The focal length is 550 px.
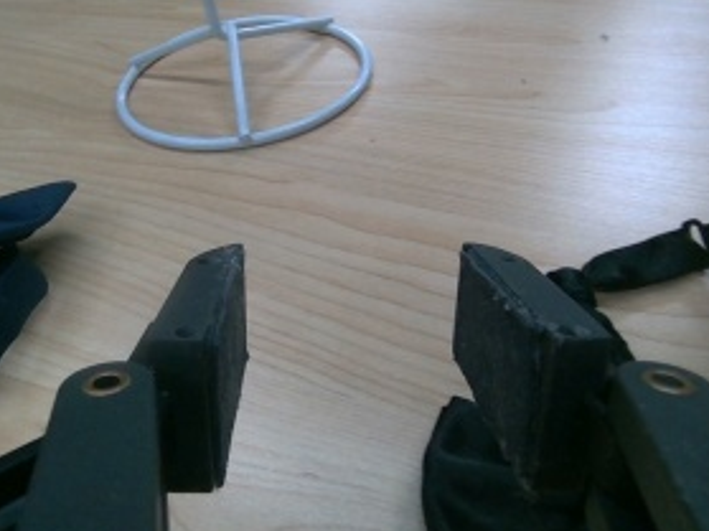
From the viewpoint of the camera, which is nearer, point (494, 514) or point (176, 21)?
point (494, 514)

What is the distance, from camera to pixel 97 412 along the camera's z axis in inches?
2.38

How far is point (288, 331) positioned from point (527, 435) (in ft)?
0.363

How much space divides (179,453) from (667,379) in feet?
0.205

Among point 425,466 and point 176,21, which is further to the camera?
point 176,21

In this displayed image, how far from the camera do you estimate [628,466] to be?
6.6 cm

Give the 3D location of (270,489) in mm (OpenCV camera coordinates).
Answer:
(-22, 58, 143)

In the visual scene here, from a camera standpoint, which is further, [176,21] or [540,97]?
[176,21]

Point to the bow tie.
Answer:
[499, 499]

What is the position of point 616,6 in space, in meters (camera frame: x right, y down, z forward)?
(0.147, -0.146, 0.322)

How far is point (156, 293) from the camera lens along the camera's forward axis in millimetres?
191

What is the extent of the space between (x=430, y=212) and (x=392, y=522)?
11.4 centimetres

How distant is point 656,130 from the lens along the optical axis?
0.239m

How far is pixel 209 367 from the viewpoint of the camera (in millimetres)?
70

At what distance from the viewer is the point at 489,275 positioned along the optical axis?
91mm

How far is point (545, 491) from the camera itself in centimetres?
7.7

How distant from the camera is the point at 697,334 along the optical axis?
0.559 ft

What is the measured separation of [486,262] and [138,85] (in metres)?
0.267
